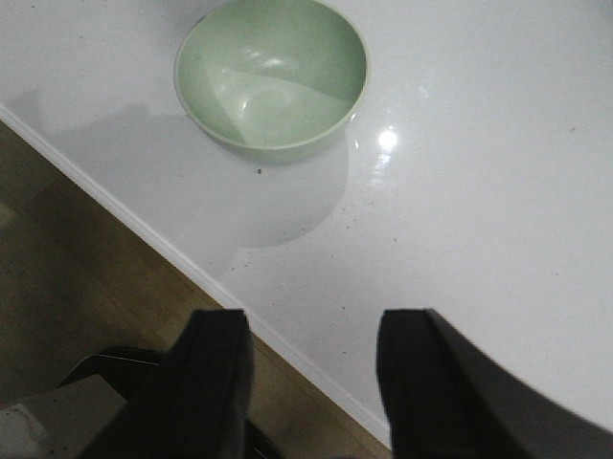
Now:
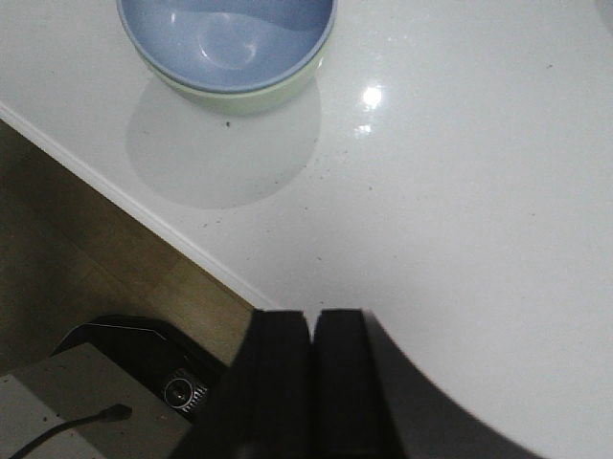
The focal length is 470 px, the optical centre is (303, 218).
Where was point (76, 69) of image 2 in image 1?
[118, 113]
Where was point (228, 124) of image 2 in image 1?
[259, 171]
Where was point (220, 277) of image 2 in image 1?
hidden
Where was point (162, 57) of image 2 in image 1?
[202, 108]
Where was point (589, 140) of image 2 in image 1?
[612, 202]
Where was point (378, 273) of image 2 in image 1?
hidden
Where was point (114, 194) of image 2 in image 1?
[146, 234]
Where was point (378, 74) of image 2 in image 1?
[405, 129]
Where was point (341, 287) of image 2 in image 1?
[364, 337]
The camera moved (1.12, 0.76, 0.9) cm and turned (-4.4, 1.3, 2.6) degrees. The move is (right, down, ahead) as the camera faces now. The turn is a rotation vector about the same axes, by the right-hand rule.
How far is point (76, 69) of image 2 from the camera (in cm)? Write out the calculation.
In image 1: (118, 113)
Lens distortion: small
With the camera's turn undone = (118, 113) rotated by (4.4, -1.3, -2.6) degrees = (96, 82)
Shift in x = 96 − 76 = 20 px
Pixels from centre = 96 − 303 = -207 px
Depth = (focal length × move right − pixels from centre × move ahead) ÷ shift = (470 × 1.12 − (-207) × 0.9) ÷ 20 = (526.4 − (-186.3)) ÷ 20 = 712.7 ÷ 20 = 35.6 cm
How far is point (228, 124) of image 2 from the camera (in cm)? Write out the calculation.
In image 1: (259, 171)
Lens distortion: small
With the camera's turn undone = (259, 171) rotated by (4.4, -1.3, -2.6) degrees = (245, 136)
Shift in x = 245 − 228 = 17 px
Pixels from centre = 245 − 303 = -58 px
Depth = (focal length × move right − pixels from centre × move ahead) ÷ shift = (470 × 1.12 − (-58) × 0.9) ÷ 17 = (526.4 − (-52.2)) ÷ 17 = 578.6 ÷ 17 = 34.0 cm
